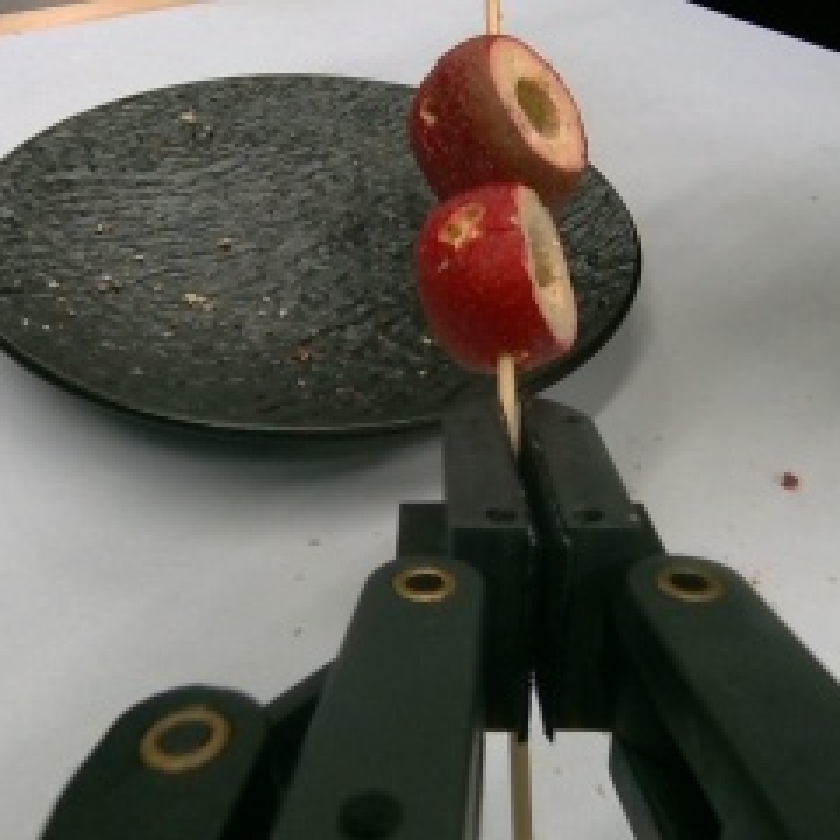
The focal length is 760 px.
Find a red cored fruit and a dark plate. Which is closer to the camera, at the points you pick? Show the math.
Red cored fruit: pixel (491, 113), depth ≈ 13.0 cm
Dark plate: pixel (183, 236), depth ≈ 24.7 cm
Compare the depths: 13.0 < 24.7
Answer: red cored fruit
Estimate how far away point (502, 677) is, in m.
0.079
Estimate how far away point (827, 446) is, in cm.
21.7
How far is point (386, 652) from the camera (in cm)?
6.2
